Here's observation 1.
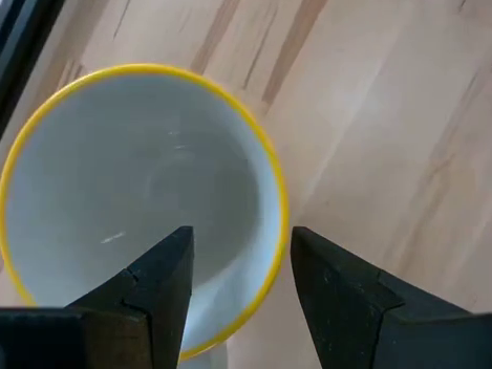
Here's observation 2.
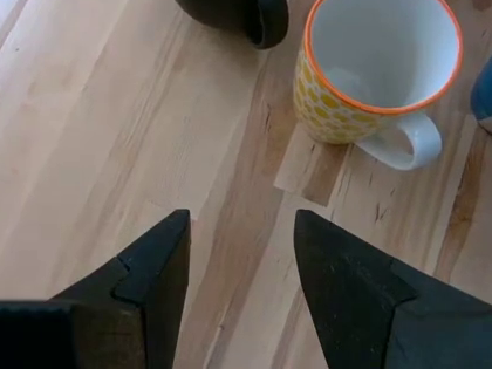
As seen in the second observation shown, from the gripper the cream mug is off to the right.
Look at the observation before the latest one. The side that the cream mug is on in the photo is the left.
